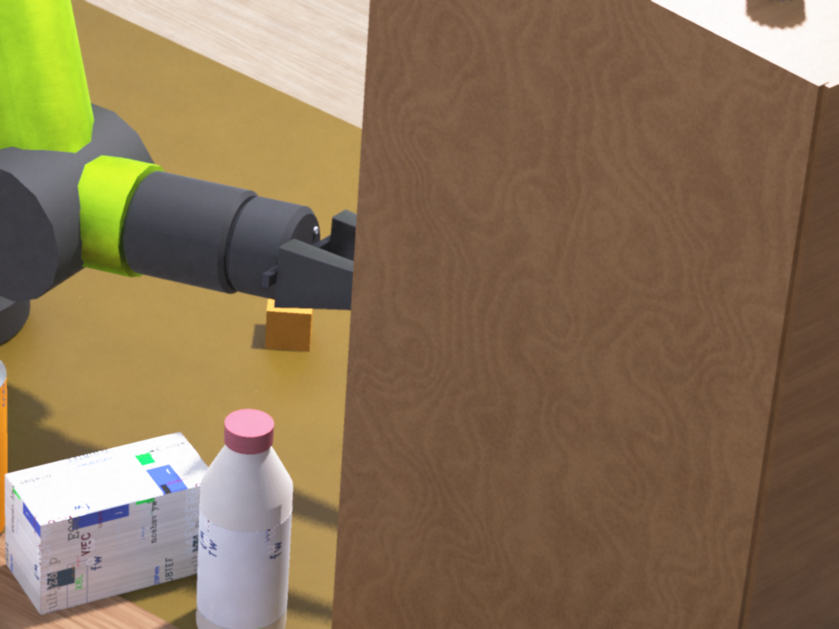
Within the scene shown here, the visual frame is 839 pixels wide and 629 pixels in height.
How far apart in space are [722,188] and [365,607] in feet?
1.494

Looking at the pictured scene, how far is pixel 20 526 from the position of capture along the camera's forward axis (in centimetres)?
195.0

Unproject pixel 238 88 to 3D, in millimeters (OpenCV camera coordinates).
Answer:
(-150, -187, 2563)

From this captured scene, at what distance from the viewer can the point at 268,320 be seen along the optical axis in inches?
87.37

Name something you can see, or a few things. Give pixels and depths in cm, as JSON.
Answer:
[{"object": "block", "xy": [288, 328], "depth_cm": 222.2}]

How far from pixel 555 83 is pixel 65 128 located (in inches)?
21.39

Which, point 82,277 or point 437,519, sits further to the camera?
point 82,277

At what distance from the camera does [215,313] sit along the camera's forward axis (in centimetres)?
226.8

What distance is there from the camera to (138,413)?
7.061ft

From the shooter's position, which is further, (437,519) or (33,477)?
(33,477)

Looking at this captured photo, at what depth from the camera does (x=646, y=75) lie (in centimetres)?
151.0

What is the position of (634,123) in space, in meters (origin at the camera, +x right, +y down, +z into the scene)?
(0.106, -0.094, 1.528)

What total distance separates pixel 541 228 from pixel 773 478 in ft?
0.592

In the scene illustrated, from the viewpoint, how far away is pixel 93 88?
2.547 metres

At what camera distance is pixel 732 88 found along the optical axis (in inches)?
57.83

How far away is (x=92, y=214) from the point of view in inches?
78.71

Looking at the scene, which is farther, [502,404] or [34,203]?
[34,203]

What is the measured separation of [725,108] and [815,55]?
5.2cm
